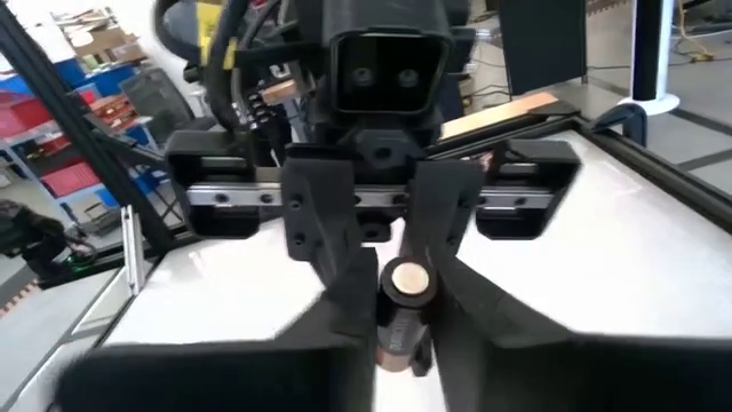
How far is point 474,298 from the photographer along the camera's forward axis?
72mm

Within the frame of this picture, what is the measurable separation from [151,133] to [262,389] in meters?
3.99

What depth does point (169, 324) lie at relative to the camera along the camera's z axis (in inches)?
19.56

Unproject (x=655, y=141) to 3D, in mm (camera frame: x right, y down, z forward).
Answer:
(1497, -322, 1887)

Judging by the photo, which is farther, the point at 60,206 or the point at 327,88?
the point at 60,206

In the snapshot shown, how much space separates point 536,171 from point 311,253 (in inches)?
4.48

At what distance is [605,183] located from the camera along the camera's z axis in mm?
446

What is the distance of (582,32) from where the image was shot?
97.18 inches

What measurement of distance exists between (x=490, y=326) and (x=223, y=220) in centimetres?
15.3

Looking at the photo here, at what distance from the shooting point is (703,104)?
2027 mm

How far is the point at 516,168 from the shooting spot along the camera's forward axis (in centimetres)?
17.7

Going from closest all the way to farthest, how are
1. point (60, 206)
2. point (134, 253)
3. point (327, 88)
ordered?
point (327, 88)
point (134, 253)
point (60, 206)

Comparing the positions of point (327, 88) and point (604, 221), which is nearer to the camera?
point (327, 88)

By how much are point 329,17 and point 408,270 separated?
10.3 cm

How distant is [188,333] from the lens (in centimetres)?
46.7

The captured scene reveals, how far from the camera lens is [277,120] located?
6.210ft

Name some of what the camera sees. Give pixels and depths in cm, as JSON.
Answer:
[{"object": "silvery cap", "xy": [408, 280], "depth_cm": 9.0}]

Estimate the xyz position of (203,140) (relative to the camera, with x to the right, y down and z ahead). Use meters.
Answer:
(-0.069, -0.027, 0.157)
